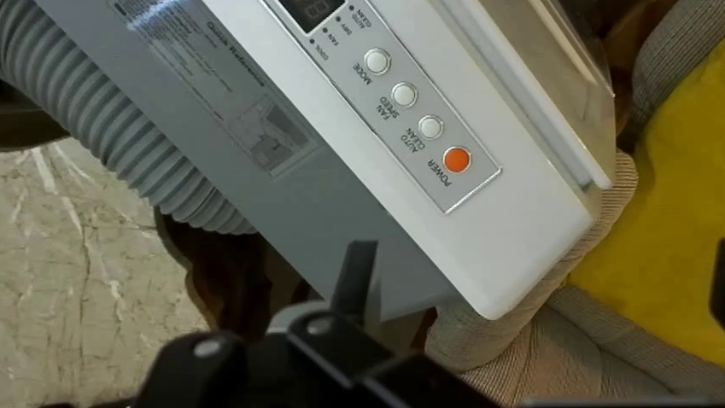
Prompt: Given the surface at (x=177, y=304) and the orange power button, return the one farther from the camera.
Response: surface at (x=177, y=304)

